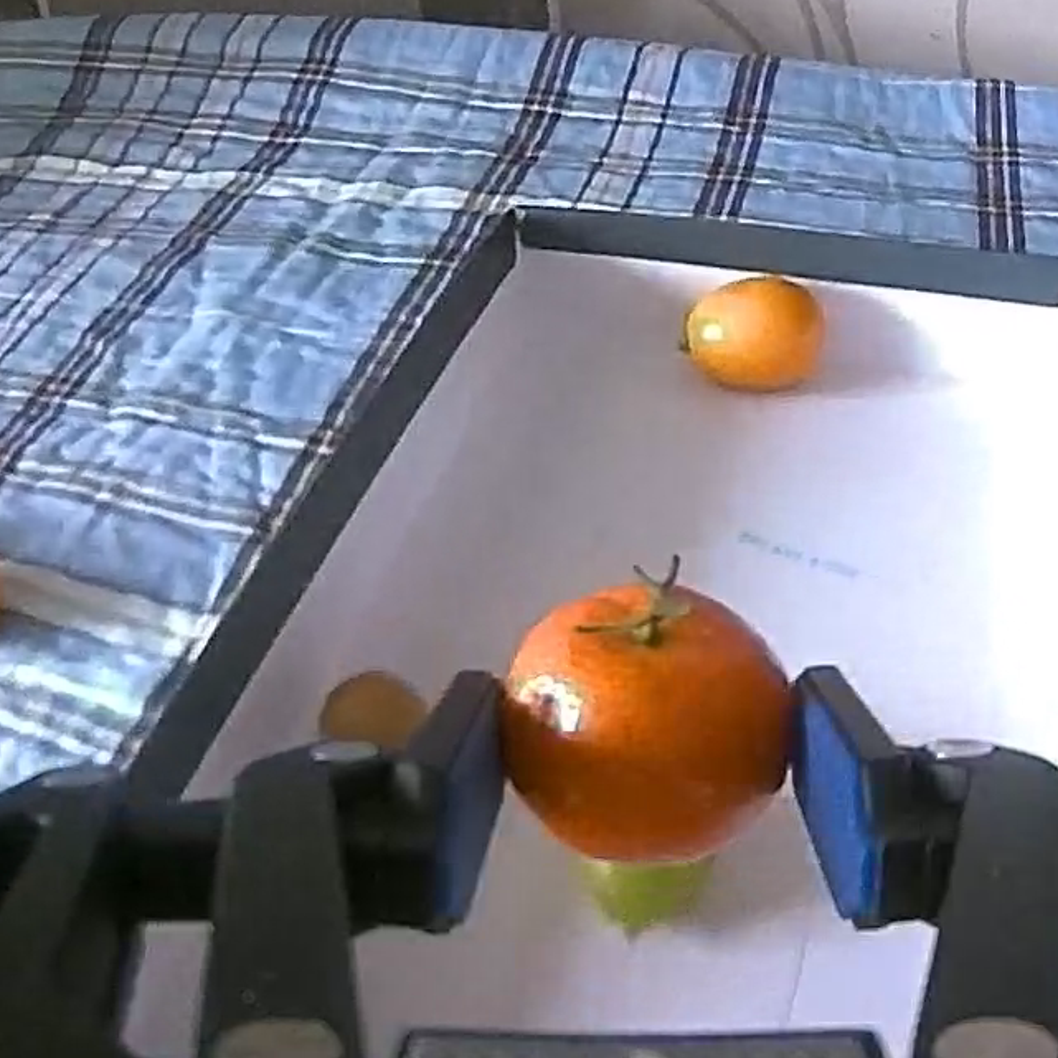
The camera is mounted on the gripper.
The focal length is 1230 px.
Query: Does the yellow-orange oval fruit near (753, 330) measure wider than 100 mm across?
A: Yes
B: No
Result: B
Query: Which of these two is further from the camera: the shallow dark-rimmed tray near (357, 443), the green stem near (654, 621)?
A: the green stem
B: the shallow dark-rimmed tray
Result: B
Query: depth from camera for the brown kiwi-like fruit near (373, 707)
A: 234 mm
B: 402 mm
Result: A
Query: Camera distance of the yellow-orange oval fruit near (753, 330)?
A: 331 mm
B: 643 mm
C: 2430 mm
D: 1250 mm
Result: A
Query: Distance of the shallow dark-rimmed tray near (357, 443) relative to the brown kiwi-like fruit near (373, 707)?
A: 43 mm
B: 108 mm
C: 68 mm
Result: C
